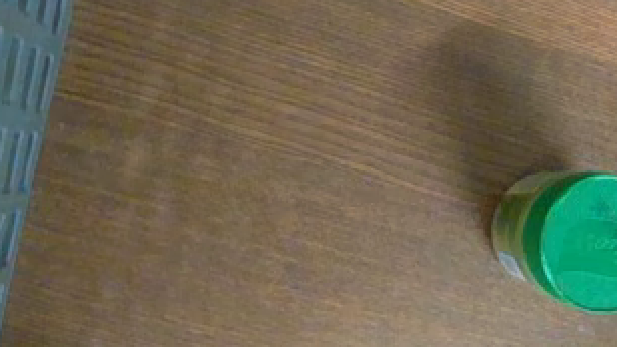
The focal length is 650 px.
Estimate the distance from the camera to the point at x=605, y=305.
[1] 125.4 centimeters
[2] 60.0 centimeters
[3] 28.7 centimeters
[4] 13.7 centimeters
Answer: 3
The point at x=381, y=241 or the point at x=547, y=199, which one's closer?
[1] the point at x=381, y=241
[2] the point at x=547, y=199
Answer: 2
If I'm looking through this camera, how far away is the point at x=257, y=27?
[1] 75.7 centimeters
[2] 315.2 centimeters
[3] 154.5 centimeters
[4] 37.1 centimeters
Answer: 4
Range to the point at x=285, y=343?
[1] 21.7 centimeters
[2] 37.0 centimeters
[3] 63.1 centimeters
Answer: 2
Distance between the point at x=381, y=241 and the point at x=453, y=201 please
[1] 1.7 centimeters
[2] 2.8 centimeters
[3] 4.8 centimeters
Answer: 3
